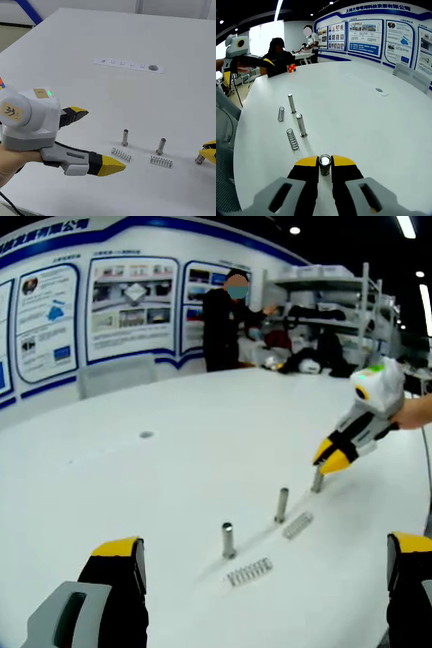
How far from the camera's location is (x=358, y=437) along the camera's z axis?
0.269 metres

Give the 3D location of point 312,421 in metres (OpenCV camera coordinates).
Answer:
(0.282, -0.031, 0.590)

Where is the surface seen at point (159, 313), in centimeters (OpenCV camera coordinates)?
(-63.6, -120.5, 196.2)

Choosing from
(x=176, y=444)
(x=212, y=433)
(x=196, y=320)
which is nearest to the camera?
(x=176, y=444)

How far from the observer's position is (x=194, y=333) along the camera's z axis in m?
2.280

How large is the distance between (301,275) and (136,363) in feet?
8.164

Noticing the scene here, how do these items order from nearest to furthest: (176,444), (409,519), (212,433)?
(409,519) → (176,444) → (212,433)

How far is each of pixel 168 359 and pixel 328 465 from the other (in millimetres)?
2252

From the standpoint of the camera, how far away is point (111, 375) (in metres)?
0.972

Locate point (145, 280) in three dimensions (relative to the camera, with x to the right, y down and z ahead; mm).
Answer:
(-791, -1479, 1706)

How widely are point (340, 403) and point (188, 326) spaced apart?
1970 millimetres

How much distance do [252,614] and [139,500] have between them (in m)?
0.241

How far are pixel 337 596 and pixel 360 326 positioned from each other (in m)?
2.341

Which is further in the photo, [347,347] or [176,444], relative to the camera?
[347,347]

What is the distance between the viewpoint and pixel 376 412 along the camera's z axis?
9.92 inches

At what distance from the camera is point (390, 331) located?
7.695ft

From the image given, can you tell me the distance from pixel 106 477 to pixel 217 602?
0.310 metres

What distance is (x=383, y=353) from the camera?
2515 mm

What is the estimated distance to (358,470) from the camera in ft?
1.208

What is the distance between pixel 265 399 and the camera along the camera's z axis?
2.575ft

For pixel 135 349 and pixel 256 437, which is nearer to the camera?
pixel 256 437

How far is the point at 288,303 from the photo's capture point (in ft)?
8.264

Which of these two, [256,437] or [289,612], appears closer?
[289,612]
